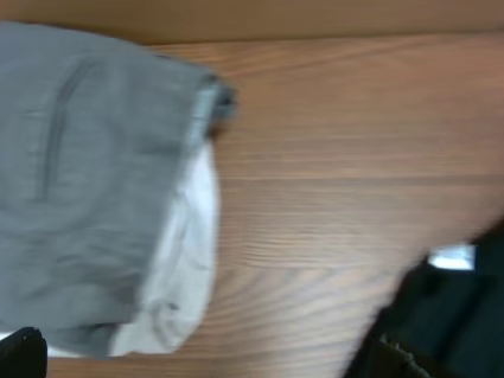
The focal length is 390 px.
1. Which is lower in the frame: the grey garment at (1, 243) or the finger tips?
the finger tips
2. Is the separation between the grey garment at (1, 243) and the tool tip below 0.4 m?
yes
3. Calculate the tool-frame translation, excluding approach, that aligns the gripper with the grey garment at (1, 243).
left: 0.150 m, then down: 0.069 m
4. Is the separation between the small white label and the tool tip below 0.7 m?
yes
